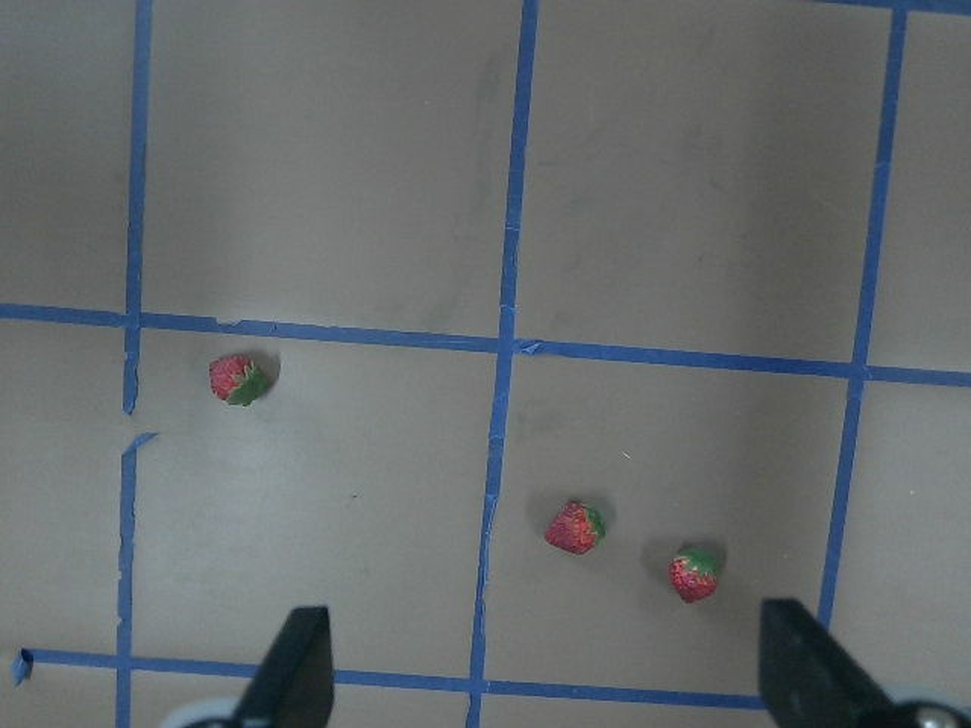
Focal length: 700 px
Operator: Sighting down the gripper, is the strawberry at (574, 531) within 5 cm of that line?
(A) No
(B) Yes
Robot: A
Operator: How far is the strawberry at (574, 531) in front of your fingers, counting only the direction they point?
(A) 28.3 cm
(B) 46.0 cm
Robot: A
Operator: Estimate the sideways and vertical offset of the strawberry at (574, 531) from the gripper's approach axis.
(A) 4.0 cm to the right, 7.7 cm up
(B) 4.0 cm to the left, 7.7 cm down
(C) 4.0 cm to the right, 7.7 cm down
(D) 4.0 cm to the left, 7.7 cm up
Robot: C
